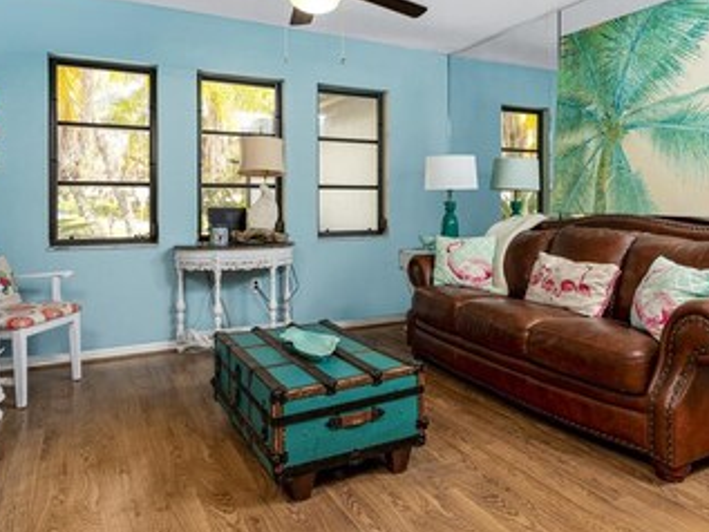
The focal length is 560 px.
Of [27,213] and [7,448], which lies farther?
[27,213]

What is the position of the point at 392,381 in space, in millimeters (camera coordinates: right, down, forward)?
(177, 456, 2363)

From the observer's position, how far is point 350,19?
444cm

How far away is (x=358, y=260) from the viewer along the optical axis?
207 inches

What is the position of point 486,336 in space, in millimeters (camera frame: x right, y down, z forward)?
(762, 383, 3144)

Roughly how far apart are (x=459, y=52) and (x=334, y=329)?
3.50 meters

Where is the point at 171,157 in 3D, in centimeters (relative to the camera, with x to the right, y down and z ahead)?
(-136, -86, 452)

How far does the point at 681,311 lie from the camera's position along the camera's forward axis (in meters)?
2.14

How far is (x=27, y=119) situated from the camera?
4148 millimetres

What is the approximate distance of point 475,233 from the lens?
18.1ft

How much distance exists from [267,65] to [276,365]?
3045 mm

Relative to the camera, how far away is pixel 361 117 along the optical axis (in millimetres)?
5219

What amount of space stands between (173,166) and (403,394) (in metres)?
2.97

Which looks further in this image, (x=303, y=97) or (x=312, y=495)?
(x=303, y=97)

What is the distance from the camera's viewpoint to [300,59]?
15.7 feet

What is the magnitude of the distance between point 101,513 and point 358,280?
323 cm

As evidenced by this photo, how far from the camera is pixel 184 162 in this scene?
456 cm

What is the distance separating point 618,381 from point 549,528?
2.34 feet

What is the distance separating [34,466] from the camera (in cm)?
271

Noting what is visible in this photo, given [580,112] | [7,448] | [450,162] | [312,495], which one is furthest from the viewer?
[450,162]

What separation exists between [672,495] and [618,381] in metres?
0.45

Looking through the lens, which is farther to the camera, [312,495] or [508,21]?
[508,21]

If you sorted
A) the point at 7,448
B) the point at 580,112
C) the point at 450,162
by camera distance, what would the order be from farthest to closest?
1. the point at 450,162
2. the point at 580,112
3. the point at 7,448
